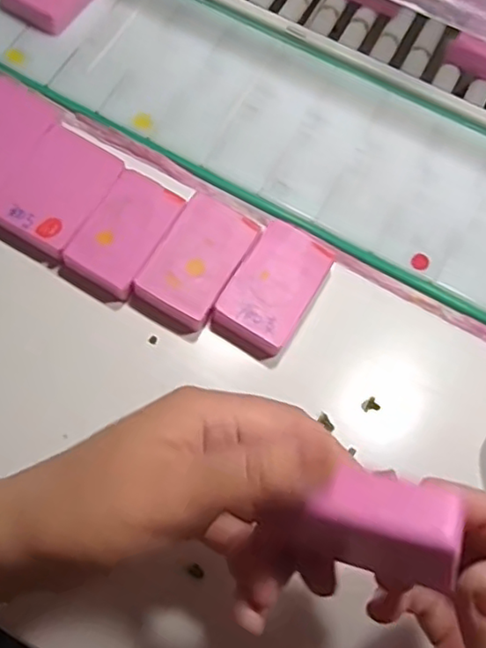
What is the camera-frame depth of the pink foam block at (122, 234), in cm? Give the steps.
Edges: (155, 181), (91, 285)
True size parallel to the image plane ≈ 7.0 cm
Size in the image = √((155 − 91)² + (285 − 181)²) = 122 px
Focal length ≈ 620 px
Distance = focal length × true size ÷ size in the image = 620 × 7.0 ÷ 122 = 35.6 cm
